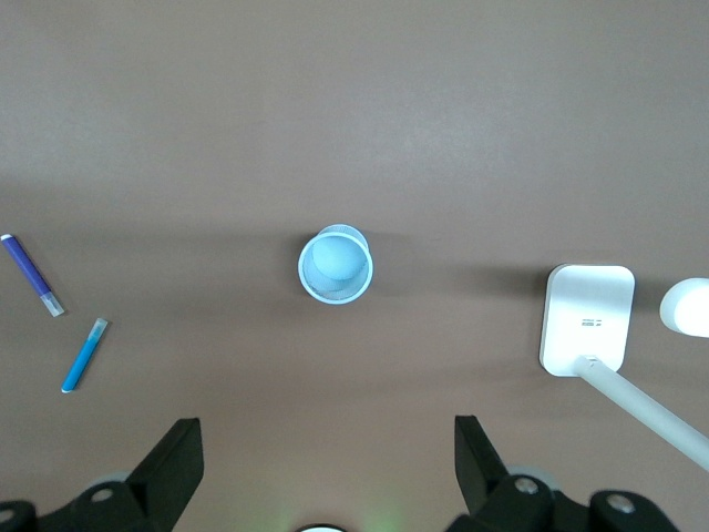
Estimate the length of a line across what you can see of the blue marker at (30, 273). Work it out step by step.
Real size ~ 13.0 cm
Edges: (5, 234), (58, 314)
Size in pixels = sqrt((58 - 5)**2 + (314 - 234)**2) = 96 px
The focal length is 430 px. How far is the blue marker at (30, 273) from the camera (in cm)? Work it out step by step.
Depth = focal length * real size / size in pixels = 430 * 13.0 / 96 = 58.2 cm
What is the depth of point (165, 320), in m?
0.632
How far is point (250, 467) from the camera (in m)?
0.683
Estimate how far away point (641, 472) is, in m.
0.676
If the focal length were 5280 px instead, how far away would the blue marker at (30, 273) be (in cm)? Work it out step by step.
Depth = focal length * real size / size in pixels = 5280 * 13.0 / 96 = 715.0 cm
